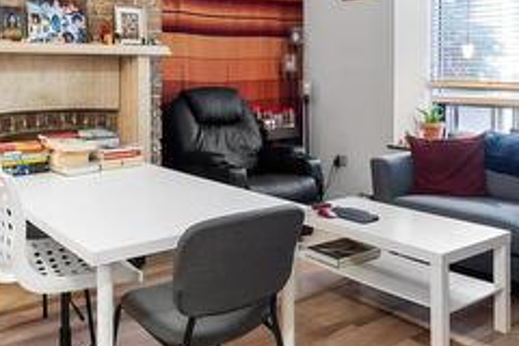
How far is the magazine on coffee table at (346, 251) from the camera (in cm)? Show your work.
Edges: (307, 257), (374, 247)
Real span ≈ 35.2 cm
Apparent span = √((374 - 307)² + (257 - 247)²) = 68 px
Focal length ≈ 590 px
Depth = focal length · real span / apparent span = 590 · 35.2 / 68 = 305.4 cm
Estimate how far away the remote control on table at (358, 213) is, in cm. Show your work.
Edges: (331, 208), (378, 220)
Real span ≈ 25.2 cm
Apparent span = √((378 - 331)² + (220 - 208)²) = 49 px
Depth = focal length · real span / apparent span = 590 · 25.2 / 49 = 303.4 cm
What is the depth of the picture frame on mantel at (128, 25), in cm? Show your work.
Edges: (130, 6), (130, 44)
Real span ≈ 24.5 cm
Apparent span = 44 - 6 = 38 px
Depth = focal length · real span / apparent span = 590 · 24.5 / 38 = 380.4 cm
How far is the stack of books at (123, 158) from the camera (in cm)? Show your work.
Edges: (97, 160), (143, 154)
Real span ≈ 21.9 cm
Apparent span = √((143 - 97)² + (160 - 154)²) = 46 px
Depth = focal length · real span / apparent span = 590 · 21.9 / 46 = 280.9 cm
